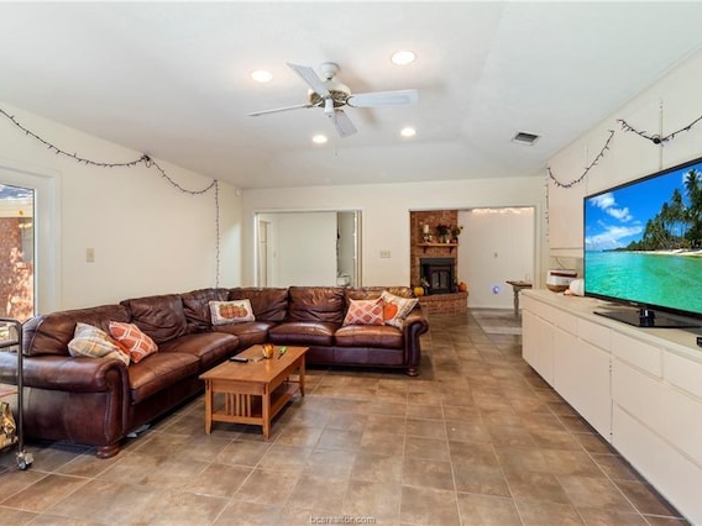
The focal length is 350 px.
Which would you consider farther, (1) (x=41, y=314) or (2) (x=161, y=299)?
(2) (x=161, y=299)

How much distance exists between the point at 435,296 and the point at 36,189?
21.4 feet

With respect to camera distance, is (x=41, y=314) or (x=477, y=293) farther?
(x=477, y=293)

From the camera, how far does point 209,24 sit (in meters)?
1.80

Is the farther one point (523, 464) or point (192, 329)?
point (192, 329)

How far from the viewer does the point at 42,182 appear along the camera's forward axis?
9.64ft

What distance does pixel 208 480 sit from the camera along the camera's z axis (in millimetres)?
2014

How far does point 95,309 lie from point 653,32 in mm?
4384

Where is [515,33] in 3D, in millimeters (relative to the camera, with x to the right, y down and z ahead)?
(960, -1338, 2069)

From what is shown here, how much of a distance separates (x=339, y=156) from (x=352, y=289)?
181cm

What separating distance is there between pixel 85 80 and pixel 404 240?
457 cm

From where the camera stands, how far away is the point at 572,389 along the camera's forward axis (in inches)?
112

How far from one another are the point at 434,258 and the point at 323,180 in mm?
3458

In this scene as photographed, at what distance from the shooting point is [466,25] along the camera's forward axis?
189 cm

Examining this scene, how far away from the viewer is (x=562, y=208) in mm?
3902

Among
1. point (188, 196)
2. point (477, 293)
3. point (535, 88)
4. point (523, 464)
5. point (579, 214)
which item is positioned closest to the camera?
point (523, 464)

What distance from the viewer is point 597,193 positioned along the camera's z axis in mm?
2875

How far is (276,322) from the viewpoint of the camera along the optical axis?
14.9 ft

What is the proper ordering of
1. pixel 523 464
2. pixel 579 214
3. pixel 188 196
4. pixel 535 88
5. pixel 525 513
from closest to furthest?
pixel 525 513, pixel 523 464, pixel 535 88, pixel 579 214, pixel 188 196

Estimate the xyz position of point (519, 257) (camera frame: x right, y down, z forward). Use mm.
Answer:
(3869, -128, 8158)

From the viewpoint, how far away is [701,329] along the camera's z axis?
198 centimetres

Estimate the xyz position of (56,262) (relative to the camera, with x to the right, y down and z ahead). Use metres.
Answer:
(-2.57, -0.01, 2.99)

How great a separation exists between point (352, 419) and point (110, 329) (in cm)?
214
